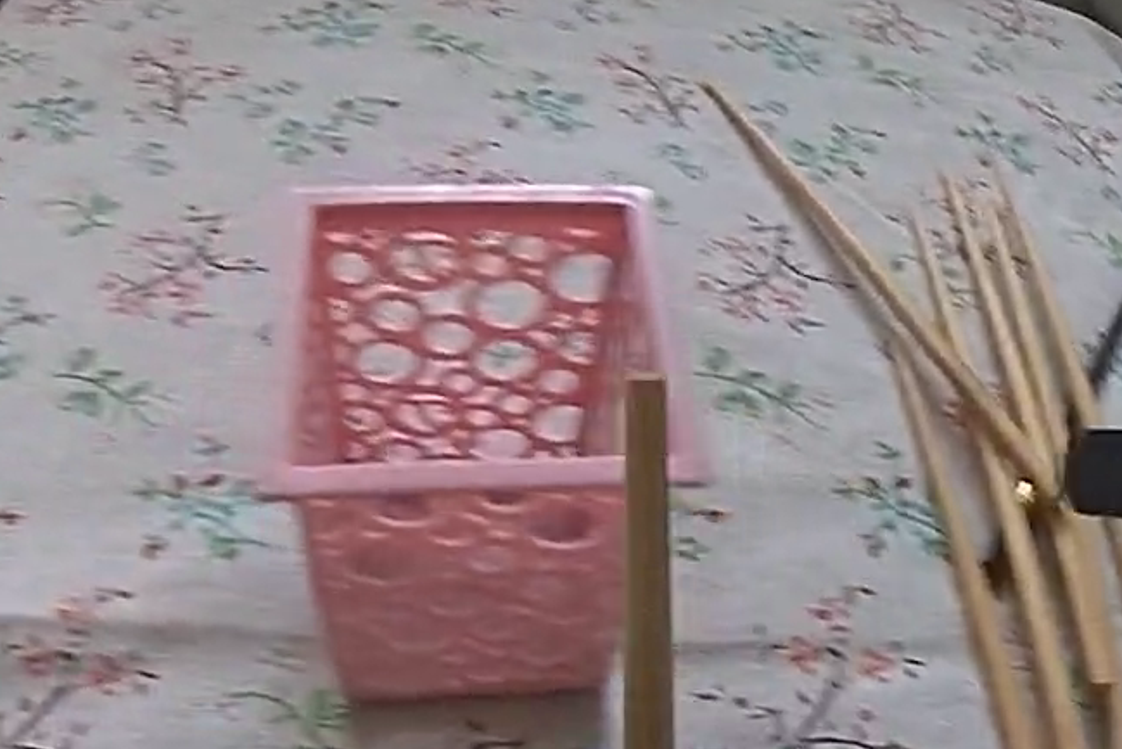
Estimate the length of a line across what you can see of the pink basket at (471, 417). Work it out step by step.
Actual span ≈ 11.5 cm
Edge pixels: (465, 696), (474, 189)
Span in pixels = sqrt((474 - 465)^2 + (696 - 189)^2) = 507 px
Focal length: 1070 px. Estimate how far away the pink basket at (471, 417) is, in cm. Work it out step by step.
Depth = focal length * actual span / span in pixels = 1070 * 11.5 / 507 = 24.3 cm
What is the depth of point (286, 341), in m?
0.18
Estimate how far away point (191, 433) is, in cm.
28.5
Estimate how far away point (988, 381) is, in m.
0.35
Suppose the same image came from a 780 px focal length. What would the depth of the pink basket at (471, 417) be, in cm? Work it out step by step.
Depth = focal length * actual span / span in pixels = 780 * 11.5 / 507 = 17.7 cm
